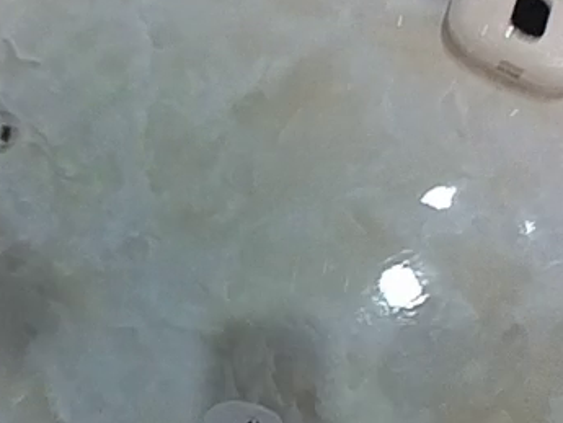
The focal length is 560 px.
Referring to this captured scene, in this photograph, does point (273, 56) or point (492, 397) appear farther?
point (273, 56)

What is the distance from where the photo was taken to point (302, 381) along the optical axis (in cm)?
17.1

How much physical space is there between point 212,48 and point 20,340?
12.9cm

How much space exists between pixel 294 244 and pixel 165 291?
0.046m

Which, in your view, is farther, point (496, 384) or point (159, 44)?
point (159, 44)

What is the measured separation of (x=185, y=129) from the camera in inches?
7.62

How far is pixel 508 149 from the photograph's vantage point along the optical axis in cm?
18.0

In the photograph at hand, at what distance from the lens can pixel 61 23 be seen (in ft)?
0.691

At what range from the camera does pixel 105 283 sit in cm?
18.5

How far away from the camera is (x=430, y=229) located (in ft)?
0.582

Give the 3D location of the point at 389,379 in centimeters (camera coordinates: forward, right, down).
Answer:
(16.8, 3.5, 5.2)

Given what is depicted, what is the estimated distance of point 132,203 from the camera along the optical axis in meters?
0.190

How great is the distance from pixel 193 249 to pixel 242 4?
95 mm

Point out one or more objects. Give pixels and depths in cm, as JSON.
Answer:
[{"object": "small closed white case", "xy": [521, 22], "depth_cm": 16.5}]

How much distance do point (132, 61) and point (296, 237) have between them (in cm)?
9.2

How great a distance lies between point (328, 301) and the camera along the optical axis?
176 mm

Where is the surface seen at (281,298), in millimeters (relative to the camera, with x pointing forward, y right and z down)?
(178, 0, 28)
